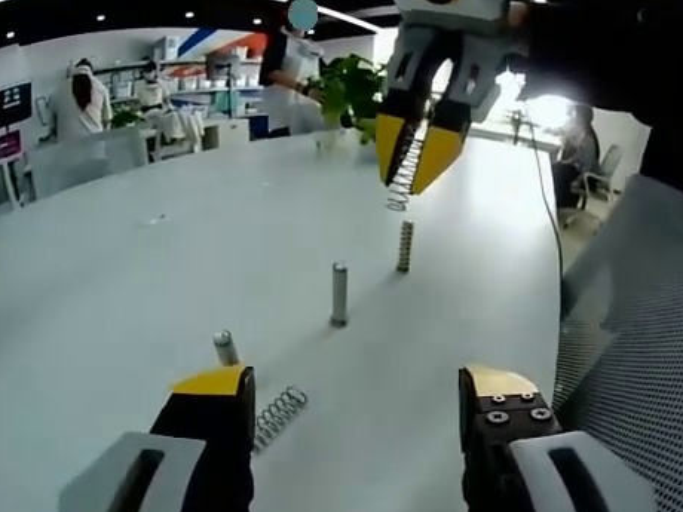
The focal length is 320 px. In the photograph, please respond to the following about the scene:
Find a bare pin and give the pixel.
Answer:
[226, 346]

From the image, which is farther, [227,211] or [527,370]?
[227,211]

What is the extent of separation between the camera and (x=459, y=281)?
337mm

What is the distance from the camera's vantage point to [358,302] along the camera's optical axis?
0.991 ft

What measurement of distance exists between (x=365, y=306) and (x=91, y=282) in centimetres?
32.3

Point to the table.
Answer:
(109,269)

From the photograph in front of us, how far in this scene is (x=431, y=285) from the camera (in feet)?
1.076

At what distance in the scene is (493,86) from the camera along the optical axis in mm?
171

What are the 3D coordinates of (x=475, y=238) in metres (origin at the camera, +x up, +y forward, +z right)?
(0.024, 0.438, 0.200)

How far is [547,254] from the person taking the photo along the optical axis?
39.5cm

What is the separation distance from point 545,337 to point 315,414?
21.8 centimetres

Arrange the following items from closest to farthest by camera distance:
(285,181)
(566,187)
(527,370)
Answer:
(527,370)
(285,181)
(566,187)

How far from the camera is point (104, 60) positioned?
8.575 ft

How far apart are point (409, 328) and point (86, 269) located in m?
0.397

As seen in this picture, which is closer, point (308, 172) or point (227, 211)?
point (227, 211)

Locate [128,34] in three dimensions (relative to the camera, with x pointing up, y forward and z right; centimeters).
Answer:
(293.2, 271.9, -292.4)

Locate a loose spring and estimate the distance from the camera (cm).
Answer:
(279,414), 18.6 cm

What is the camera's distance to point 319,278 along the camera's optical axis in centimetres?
33.6

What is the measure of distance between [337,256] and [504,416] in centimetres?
31.6

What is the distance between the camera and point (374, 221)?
0.482m
